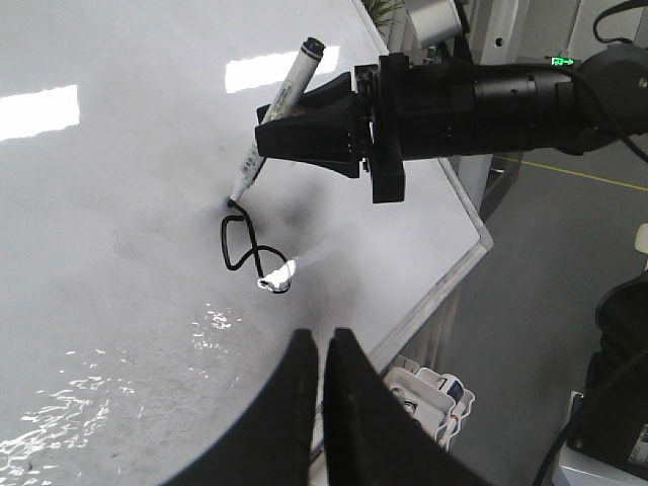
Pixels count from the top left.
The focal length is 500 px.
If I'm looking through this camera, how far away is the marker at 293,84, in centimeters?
Roughly 31.4 cm.
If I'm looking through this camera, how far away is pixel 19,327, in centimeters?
Roughly 25.5 cm.
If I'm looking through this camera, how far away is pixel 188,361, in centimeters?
Roughly 31.3 cm.
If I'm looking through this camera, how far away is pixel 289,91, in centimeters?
Roughly 31.7 cm.
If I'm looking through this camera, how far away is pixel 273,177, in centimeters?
Roughly 42.9 cm.
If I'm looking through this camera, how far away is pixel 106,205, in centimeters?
Roughly 31.1 cm.
